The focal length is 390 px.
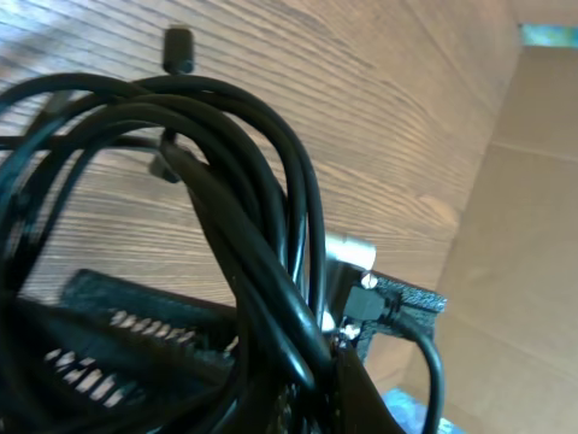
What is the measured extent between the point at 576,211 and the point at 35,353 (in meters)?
0.869

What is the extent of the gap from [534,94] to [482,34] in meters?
0.240

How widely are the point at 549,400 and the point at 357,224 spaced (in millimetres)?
591

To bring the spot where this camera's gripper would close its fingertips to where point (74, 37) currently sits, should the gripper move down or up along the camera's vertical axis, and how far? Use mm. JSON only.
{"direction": "up", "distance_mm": 137}

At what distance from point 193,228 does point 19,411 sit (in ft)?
0.716

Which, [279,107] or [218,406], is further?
[279,107]

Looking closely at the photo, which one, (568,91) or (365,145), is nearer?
(365,145)

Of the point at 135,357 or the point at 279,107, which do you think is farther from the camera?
the point at 279,107

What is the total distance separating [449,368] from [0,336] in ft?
2.976

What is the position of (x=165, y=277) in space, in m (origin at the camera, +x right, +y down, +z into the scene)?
(-0.101, 0.050, 0.333)

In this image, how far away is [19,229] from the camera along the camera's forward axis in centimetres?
15.2

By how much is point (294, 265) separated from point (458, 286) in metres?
0.858

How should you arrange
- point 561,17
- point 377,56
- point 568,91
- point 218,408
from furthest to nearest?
point 568,91, point 561,17, point 377,56, point 218,408

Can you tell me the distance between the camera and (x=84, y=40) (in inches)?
9.41

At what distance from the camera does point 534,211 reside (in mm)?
762

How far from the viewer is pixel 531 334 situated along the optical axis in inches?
29.85

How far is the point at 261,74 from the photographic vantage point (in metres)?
0.337

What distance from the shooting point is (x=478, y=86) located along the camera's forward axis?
682 millimetres

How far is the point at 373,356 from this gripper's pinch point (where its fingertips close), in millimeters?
695

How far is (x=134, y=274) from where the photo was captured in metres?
0.312

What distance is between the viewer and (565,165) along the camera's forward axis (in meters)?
0.729

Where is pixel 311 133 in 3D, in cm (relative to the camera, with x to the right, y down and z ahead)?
(2.4, -8.7, 40.5)

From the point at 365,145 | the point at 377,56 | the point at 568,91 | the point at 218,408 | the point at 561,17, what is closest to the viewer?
the point at 218,408

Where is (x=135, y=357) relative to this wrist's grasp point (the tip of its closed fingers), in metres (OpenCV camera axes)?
(-0.054, 0.010, 0.030)

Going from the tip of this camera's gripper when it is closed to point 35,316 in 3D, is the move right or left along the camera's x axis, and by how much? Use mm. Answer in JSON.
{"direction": "left", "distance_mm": 88}

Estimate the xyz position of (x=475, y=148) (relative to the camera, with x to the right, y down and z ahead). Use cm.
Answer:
(37.9, -13.9, 76.7)

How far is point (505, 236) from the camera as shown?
31.31 inches
